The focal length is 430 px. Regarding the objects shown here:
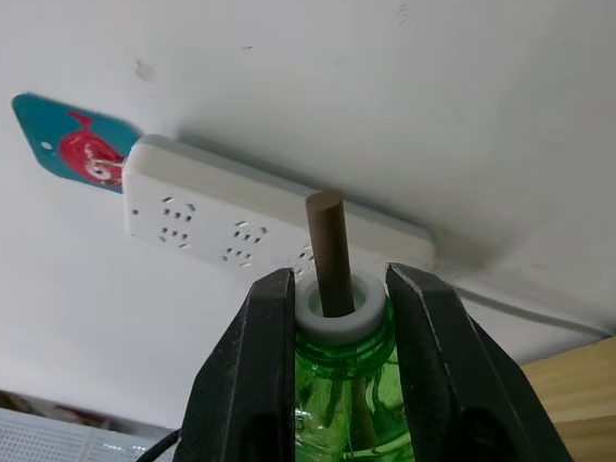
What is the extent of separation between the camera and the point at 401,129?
0.203m

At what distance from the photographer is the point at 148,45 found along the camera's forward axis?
0.615ft

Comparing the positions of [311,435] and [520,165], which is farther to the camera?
[520,165]

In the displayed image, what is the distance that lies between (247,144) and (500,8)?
130mm

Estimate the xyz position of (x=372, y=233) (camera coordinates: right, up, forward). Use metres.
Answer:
(0.037, -0.002, 0.242)

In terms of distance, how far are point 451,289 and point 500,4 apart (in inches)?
4.97

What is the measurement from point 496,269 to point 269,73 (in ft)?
0.645

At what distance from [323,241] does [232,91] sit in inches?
5.50

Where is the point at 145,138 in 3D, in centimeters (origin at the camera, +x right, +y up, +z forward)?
(-8.5, 4.8, 22.0)

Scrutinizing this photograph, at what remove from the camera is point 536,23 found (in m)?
0.157

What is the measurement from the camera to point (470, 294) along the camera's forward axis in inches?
12.20

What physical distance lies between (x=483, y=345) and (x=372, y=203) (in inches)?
7.19

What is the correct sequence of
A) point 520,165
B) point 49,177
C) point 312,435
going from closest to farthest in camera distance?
point 312,435 < point 520,165 < point 49,177

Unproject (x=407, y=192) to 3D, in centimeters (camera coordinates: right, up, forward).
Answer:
(5.5, 2.1, 23.7)

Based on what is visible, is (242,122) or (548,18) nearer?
(548,18)

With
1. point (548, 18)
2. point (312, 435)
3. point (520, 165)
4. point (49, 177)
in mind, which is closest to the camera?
point (312, 435)

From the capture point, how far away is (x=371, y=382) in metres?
0.088

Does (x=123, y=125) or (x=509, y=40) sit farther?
(x=123, y=125)

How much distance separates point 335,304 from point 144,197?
0.173m

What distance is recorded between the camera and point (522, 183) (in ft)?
0.719

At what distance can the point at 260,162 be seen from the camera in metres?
0.234

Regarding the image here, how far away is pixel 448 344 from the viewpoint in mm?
67

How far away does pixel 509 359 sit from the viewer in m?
0.066
